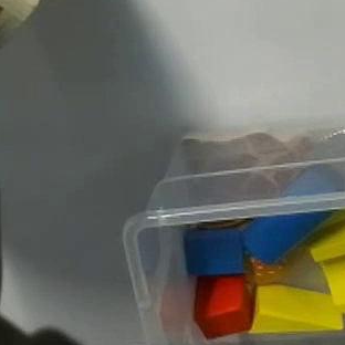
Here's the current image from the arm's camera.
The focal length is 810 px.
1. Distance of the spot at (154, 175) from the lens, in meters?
about 0.561 m
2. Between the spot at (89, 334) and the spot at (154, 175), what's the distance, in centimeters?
about 18.4 cm
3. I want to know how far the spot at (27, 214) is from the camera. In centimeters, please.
about 58.9 cm
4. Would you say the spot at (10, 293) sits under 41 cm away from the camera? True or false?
false
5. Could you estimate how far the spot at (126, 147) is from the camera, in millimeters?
about 545 mm
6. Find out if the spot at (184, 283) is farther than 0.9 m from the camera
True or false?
false
